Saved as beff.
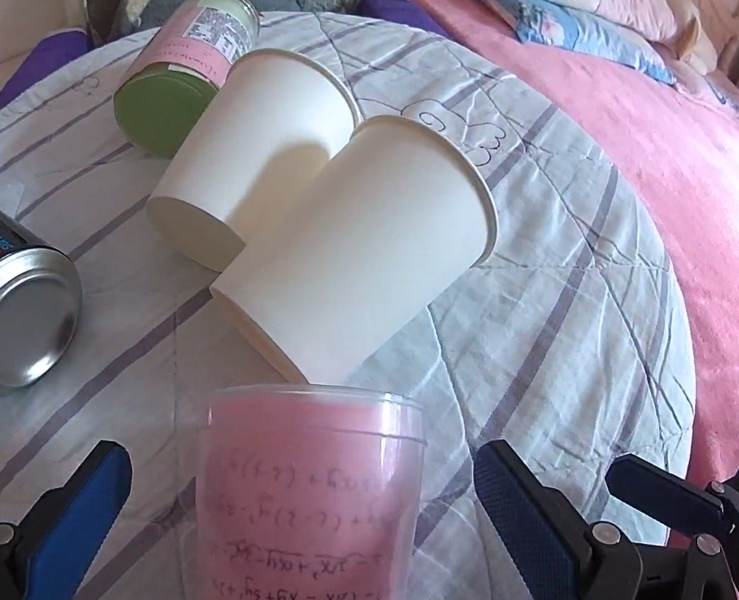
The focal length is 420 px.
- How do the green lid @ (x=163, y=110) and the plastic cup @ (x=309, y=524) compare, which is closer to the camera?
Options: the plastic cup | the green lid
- the plastic cup
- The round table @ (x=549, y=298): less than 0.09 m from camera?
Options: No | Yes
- No
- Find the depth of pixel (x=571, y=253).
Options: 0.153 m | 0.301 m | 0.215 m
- 0.215 m
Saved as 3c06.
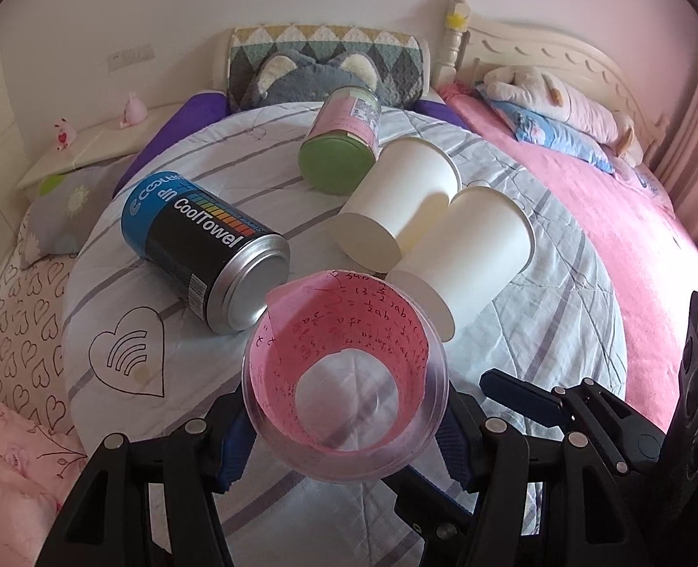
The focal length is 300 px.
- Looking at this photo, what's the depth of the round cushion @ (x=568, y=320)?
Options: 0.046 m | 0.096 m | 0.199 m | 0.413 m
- 0.199 m
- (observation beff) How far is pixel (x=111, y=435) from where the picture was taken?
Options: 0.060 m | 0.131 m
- 0.131 m
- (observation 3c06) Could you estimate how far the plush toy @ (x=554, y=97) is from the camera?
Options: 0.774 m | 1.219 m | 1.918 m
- 0.774 m
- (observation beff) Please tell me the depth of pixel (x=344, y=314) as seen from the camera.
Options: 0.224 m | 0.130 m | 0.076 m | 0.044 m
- 0.130 m
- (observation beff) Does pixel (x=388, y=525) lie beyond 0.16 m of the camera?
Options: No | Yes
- No
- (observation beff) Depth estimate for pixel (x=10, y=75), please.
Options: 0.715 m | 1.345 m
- 0.715 m
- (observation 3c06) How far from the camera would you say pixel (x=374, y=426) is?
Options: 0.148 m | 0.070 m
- 0.148 m
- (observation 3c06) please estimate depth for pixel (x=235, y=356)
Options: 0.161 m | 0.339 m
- 0.161 m
